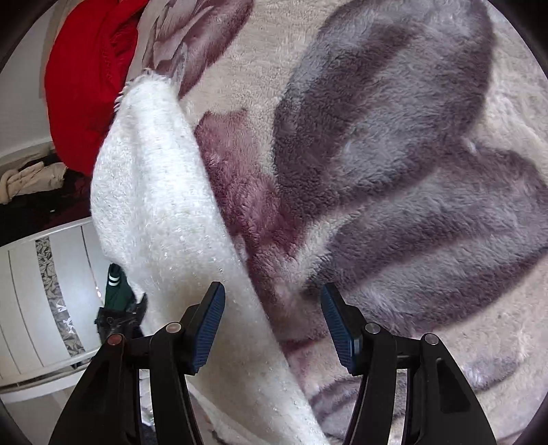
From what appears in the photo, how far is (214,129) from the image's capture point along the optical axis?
6.07 inches

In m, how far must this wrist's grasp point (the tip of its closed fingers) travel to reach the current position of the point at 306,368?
0.069

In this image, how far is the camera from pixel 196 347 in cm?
6.9

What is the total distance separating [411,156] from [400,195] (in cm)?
1.9

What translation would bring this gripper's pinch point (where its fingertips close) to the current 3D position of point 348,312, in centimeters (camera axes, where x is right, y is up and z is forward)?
(3.2, 0.0, -4.5)

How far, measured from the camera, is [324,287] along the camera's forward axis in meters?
0.104

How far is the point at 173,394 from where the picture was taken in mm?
43

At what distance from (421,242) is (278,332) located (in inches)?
4.54

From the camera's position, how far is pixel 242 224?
0.149 m

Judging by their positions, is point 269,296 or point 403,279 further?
point 269,296

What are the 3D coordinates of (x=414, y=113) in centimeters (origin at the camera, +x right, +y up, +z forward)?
(6.2, 5.2, 6.7)

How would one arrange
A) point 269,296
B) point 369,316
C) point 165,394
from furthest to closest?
point 269,296 → point 369,316 → point 165,394

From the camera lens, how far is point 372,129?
82mm

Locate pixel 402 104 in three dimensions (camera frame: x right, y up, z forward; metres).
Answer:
(0.058, 0.057, 0.069)

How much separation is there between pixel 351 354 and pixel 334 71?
133mm

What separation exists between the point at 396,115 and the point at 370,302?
0.093 metres

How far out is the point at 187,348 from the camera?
68 millimetres

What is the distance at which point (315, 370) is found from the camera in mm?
125

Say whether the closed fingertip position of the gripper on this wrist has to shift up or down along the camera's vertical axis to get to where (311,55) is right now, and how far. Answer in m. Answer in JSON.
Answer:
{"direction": "up", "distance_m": 0.137}

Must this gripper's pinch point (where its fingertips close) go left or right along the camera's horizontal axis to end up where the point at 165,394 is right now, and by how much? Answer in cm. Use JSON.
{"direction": "left", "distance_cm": 3.3}

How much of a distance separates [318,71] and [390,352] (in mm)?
137

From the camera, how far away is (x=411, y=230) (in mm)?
79

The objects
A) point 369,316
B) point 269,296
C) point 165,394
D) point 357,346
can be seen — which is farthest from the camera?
point 269,296

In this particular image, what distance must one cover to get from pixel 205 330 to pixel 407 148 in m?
0.120

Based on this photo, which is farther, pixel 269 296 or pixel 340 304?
pixel 269 296

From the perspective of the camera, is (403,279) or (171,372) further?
(403,279)

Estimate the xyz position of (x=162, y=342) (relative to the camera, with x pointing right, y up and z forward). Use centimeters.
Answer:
(-4.3, -4.4, 6.5)
